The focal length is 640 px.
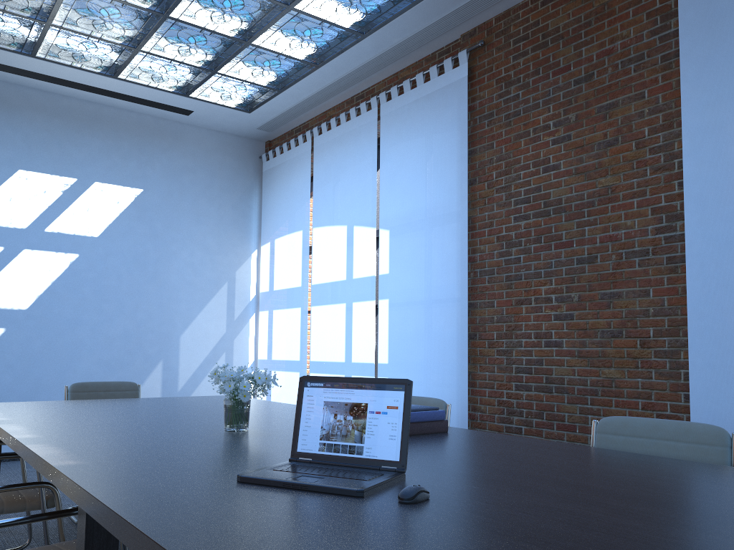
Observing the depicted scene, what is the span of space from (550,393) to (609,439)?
6.97 feet

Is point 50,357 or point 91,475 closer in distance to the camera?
point 91,475

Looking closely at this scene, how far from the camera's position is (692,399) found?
12.4ft

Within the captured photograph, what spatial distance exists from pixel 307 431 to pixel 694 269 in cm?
288

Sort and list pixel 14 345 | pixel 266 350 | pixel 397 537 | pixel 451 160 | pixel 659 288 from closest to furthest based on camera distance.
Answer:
pixel 397 537
pixel 659 288
pixel 451 160
pixel 14 345
pixel 266 350

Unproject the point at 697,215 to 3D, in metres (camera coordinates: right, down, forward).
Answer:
(1.98, -0.51, 3.80)

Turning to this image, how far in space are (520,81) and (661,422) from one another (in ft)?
11.3

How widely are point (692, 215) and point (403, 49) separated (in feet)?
10.5

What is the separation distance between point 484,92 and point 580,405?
2716 millimetres

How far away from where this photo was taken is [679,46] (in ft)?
13.0

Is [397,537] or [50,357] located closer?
[397,537]

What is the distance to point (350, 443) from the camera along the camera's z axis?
6.23ft

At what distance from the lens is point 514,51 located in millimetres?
5138

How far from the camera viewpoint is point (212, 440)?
100 inches

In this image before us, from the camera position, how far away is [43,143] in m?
6.95

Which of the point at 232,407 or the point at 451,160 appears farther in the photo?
the point at 451,160

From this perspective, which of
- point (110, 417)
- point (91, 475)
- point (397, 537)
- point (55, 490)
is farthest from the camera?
point (110, 417)

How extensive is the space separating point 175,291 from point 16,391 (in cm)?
203

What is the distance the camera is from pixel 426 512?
4.69 ft

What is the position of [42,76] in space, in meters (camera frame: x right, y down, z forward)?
(-3.75, -2.58, 7.34)

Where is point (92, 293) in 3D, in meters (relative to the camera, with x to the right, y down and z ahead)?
(-3.09, -0.07, 7.17)

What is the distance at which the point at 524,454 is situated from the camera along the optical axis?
7.48ft

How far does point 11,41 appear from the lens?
5.90 m
